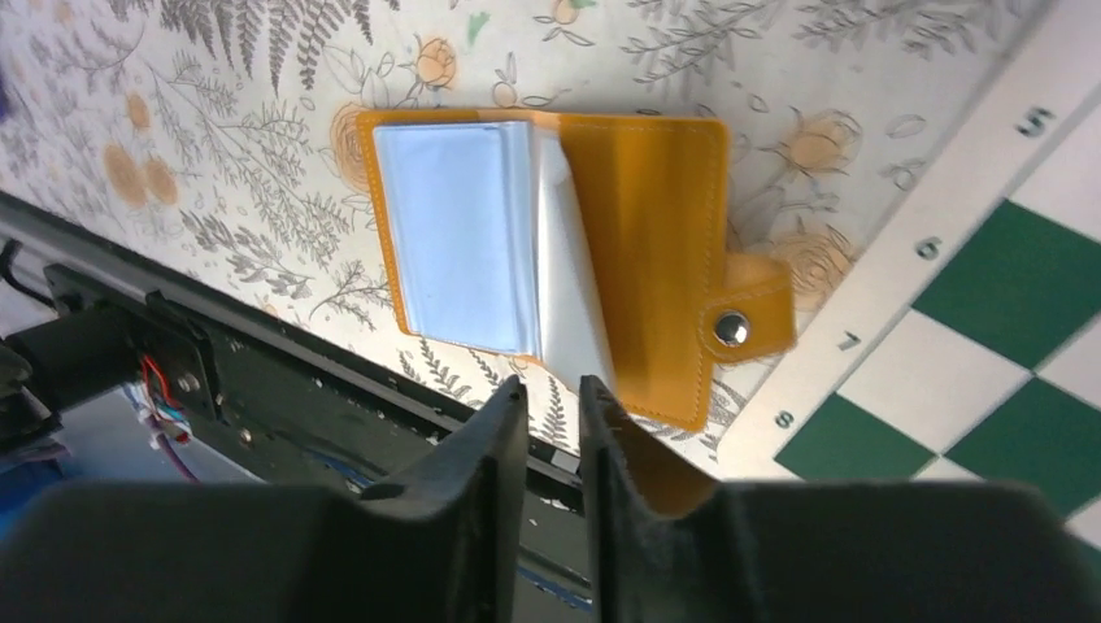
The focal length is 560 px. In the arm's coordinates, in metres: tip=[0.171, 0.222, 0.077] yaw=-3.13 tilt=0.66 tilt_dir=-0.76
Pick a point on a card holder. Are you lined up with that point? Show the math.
Card holder: pixel (690, 305)
Where the gripper would land, going straight down: (631, 312)
Gap right in the picture ≈ 0.021 m
Gap up in the picture ≈ 0.009 m
Picture right, in the arm's axes = (cos(yaw), sin(yaw)) = (cos(-3.13), sin(-3.13)) = (-1.000, -0.012)
Picture up, in the arm's axes = (-sin(yaw), cos(yaw)) = (0.012, -1.000)
Move = gap right × picture right + gap up × picture up = 0.021 × (-1.000, -0.012) + 0.009 × (0.012, -1.000) = (-0.021, -0.009) m
New position = tip + move = (0.171, 0.222) + (-0.021, -0.009) = (0.150, 0.213) m
Length of the move = √((-0.021)² + (-0.009)²) = 0.023 m
Lined up (within 0.02 m)? 0.023 ≥ 0.02, so no
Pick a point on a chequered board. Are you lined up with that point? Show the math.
Chequered board: pixel (969, 401)
Where the gripper would land, going straight down: (631, 312)
Gap right in the picture ≈ 0.103 m
Gap up in the picture ≈ -0.015 m
Picture right, in the arm's axes = (cos(yaw), sin(yaw)) = (cos(-3.13), sin(-3.13)) = (-1.000, -0.012)
Picture up, in the arm's axes = (-sin(yaw), cos(yaw)) = (0.012, -1.000)
Move = gap right × picture right + gap up × picture up = 0.103 × (-1.000, -0.012) + (-0.015) × (0.012, -1.000) = (-0.103, 0.014) m
New position = tip + move = (0.171, 0.222) + (-0.103, 0.014) = (0.068, 0.236) m
Length of the move = √((-0.103)² + 0.014²) = 0.104 m
Lined up (within 0.02 m)? 0.104 ≥ 0.02, so no
